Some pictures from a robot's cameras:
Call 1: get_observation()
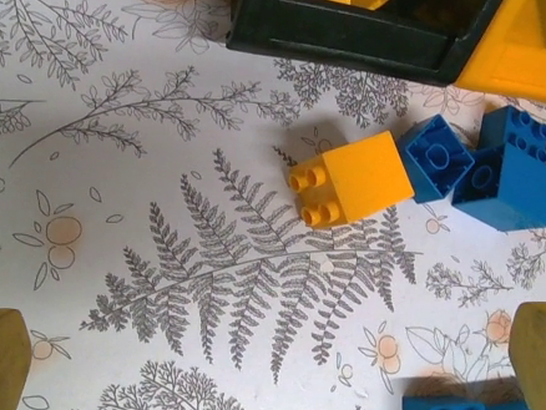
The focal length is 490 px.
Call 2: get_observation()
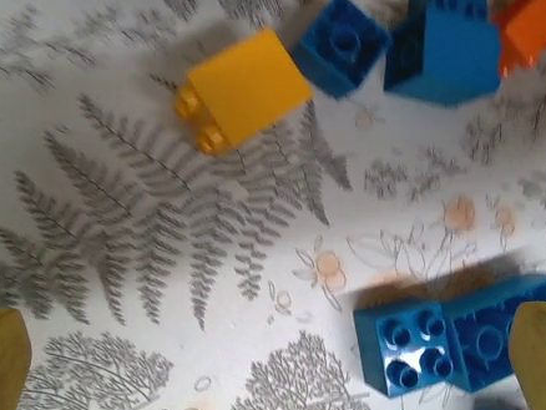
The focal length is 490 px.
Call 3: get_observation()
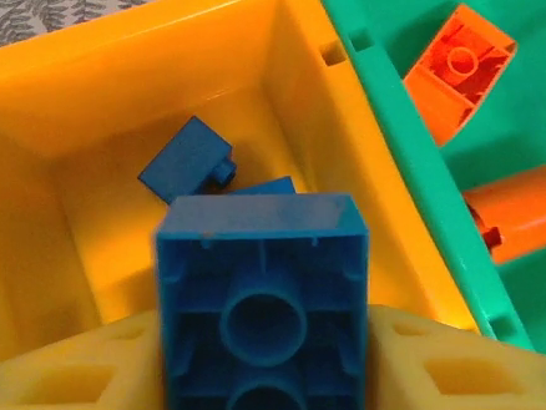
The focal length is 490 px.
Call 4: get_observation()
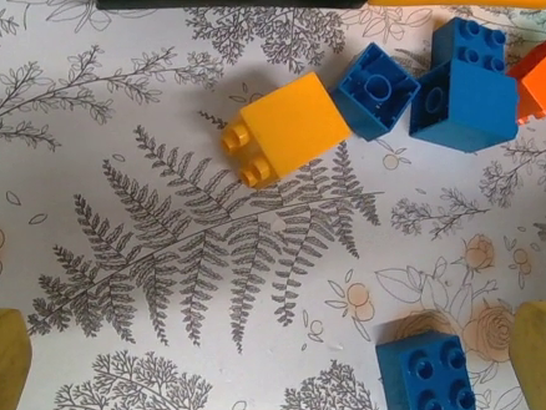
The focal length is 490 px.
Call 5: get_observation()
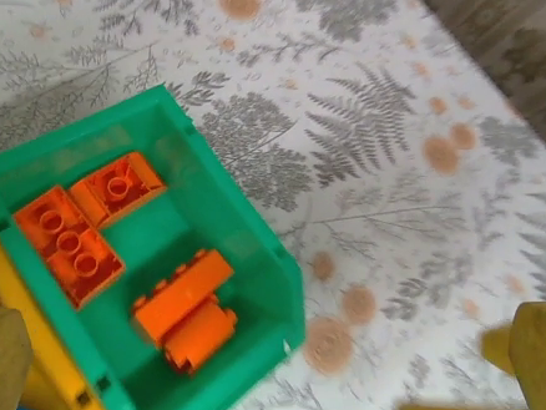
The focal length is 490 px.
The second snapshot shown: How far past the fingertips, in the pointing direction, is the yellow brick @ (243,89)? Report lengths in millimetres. It's 100 mm.
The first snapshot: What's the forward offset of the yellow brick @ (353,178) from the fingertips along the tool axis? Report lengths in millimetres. I'd say 111 mm.
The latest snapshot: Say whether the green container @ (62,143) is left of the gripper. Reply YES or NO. YES
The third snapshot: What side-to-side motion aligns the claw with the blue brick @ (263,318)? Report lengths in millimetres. Looks like 1 mm to the left.
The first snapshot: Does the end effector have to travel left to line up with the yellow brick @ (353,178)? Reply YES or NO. NO
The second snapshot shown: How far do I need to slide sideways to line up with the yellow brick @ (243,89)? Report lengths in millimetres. Looks like 8 mm to the left.
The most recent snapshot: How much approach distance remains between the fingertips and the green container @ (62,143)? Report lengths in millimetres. It's 166 mm.
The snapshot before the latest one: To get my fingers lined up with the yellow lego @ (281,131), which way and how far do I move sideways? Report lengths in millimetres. That's 6 mm to the right.
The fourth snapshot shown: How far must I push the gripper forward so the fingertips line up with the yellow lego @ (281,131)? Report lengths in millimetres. 107 mm in the pointing direction.
